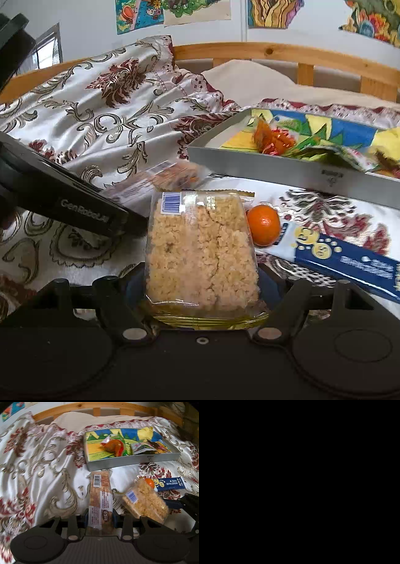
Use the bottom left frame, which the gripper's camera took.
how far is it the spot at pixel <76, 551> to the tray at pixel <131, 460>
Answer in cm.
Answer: About 24.1 centimeters.
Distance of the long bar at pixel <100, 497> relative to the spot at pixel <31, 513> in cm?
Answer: About 14.8 centimeters.
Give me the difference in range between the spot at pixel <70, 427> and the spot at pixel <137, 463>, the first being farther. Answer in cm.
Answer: About 14.6 centimeters.
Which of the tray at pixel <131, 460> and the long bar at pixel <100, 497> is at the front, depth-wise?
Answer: The long bar.
